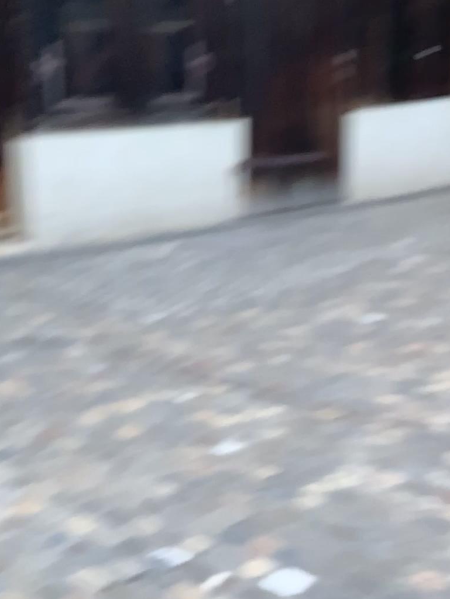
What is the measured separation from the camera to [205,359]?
422cm

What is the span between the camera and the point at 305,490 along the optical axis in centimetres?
292

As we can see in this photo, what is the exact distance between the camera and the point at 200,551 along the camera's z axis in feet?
8.41

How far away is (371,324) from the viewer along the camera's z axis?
4.78m

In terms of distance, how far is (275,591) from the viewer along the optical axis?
238 cm

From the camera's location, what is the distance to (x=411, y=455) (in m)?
3.18

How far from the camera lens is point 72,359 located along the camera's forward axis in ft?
13.8

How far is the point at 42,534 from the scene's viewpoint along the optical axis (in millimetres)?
2660
